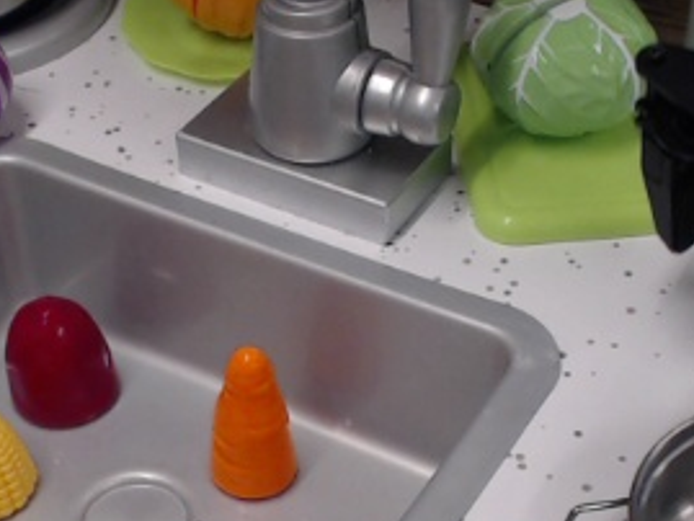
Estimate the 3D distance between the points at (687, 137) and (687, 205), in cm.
2.9
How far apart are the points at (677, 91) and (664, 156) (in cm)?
2.3
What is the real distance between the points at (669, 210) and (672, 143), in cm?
2.9
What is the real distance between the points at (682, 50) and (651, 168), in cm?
3.8
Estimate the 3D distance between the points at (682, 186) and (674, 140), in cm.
1.9
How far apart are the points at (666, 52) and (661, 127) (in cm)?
2.2
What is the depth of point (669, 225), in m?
0.510
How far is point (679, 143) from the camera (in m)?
0.479
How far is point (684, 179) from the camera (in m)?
0.491
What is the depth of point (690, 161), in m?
0.482
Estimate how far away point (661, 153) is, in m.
0.483
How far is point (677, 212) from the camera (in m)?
0.501
